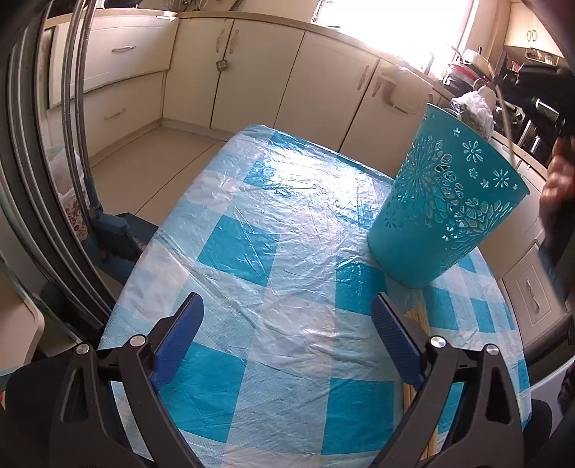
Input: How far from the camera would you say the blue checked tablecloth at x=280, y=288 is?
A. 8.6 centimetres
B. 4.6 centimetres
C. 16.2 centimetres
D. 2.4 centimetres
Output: C
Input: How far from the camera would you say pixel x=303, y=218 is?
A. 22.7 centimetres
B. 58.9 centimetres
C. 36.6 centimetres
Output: A
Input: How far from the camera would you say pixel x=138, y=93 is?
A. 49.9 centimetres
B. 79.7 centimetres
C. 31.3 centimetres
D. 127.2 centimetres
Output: B
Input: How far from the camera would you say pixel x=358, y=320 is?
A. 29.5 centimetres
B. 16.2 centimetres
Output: B
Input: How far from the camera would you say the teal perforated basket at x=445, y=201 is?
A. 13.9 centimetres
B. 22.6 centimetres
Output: A
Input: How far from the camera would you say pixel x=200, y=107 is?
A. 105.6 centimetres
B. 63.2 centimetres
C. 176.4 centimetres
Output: A
